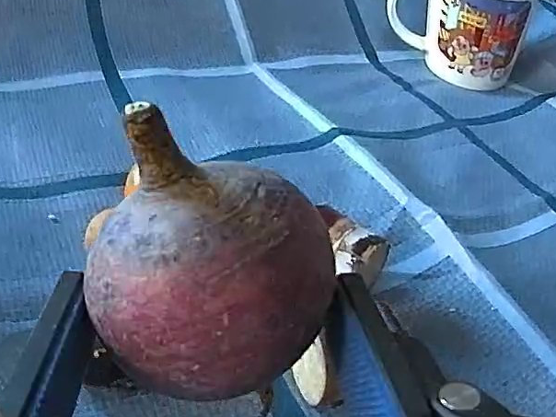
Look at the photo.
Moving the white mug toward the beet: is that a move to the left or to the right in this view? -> left
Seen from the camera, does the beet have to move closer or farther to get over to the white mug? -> farther
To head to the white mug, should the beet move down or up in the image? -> up
